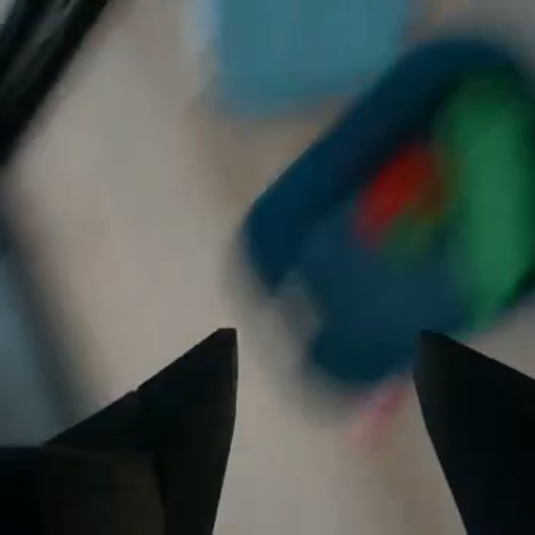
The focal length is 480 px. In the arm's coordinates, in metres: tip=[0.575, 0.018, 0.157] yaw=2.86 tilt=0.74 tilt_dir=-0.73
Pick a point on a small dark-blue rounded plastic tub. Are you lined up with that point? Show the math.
Small dark-blue rounded plastic tub: at (443, 210)
Spot straight below the gripper: (483, 306)
Error right in the picture ~ -0.024 m
Error up in the picture ~ 0.042 m
Picture right, in the arm's axes = (cos(yaw), sin(yaw)) = (cos(2.86), sin(2.86)) = (-0.961, 0.278)
Picture up, in the arm's axes = (-sin(yaw), cos(yaw)) = (-0.278, -0.961)
Move = error right * picture right + error up * picture up = -0.024 * (-0.961, 0.278) + 0.042 * (-0.278, -0.961) = (0.011, -0.047) m
Target = tip + move = (0.575, 0.018) + (0.011, -0.047) = (0.586, -0.029) m
Distance to move = sqrt(0.011**2 + (-0.047)**2) = 0.048 m
Lined up (within 0.02 m)? 0.048 >= 0.02, so no
